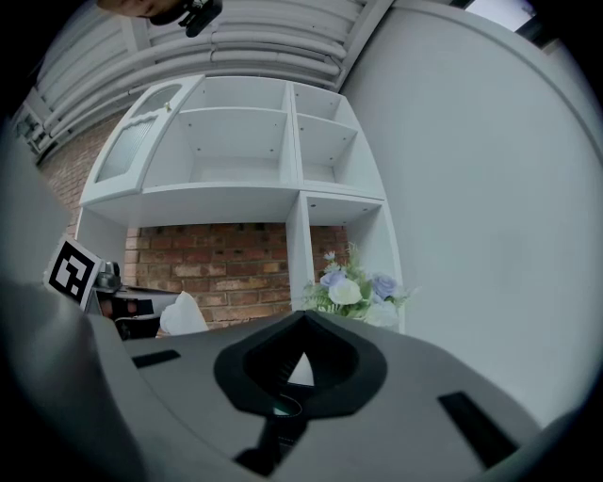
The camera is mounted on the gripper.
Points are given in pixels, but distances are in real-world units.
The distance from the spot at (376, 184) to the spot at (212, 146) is 25.8 inches.
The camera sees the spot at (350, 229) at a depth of 22.5 inches.
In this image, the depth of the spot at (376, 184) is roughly 17.1 inches.
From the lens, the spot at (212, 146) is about 18.2 inches away.
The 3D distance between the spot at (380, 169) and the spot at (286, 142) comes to 24.1 inches.
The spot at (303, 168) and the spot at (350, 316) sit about 25.3 inches from each other.
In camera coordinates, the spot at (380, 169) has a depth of 28.8 inches.
